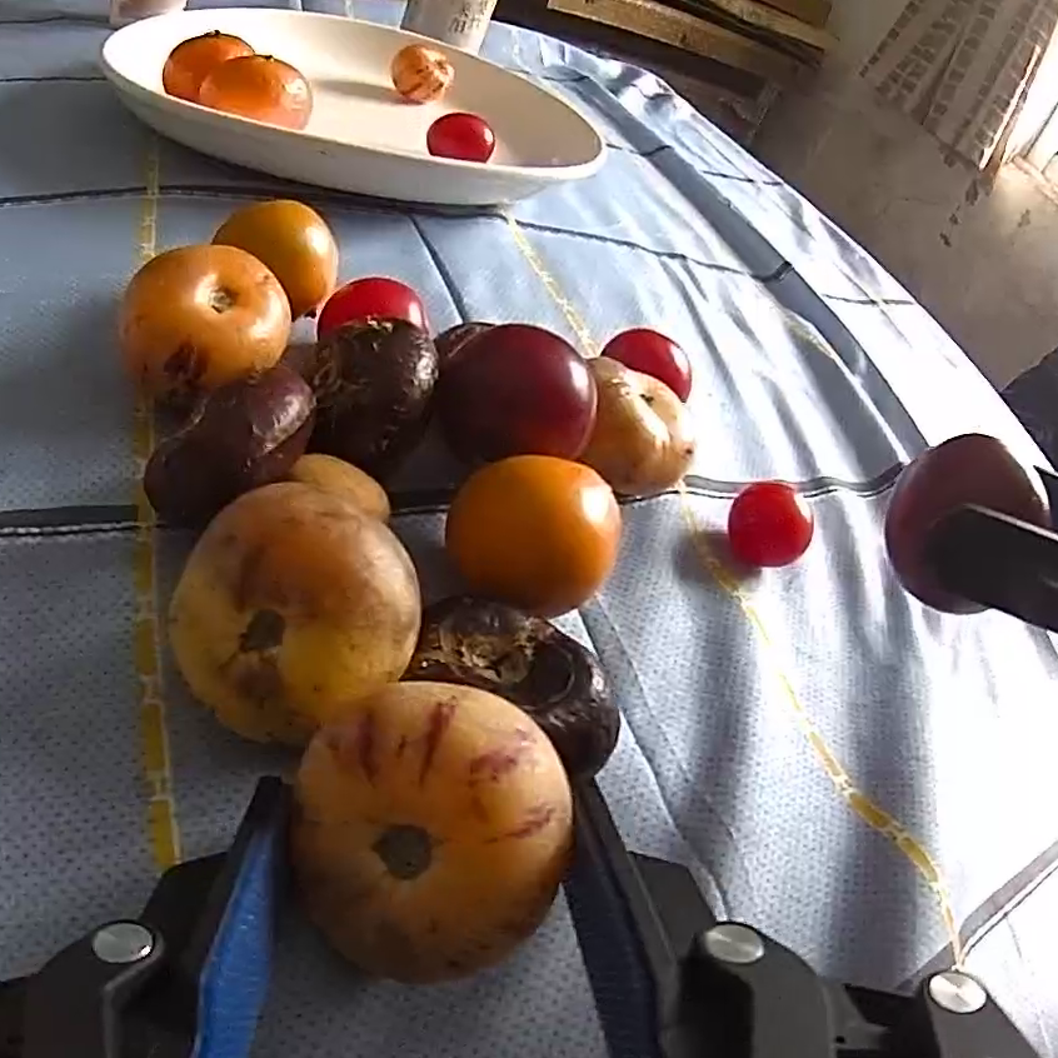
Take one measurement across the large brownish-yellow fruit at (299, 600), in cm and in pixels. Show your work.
Physical span ≈ 4.4 cm
Edge pixels: (182, 678), (394, 538)
Span in pixels = √((394 - 182)² + (678 - 538)²) = 254 px
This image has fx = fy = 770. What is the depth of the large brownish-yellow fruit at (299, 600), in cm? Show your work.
Depth = focal length × physical span / span in pixels = 770 × 4.4 / 254 = 13.3 cm
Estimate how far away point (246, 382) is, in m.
0.150
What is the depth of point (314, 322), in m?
0.224
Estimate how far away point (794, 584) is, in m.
0.221
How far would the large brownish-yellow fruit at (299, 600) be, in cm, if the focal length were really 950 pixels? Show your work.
Depth = focal length × physical span / span in pixels = 950 × 4.4 / 254 = 16.5 cm
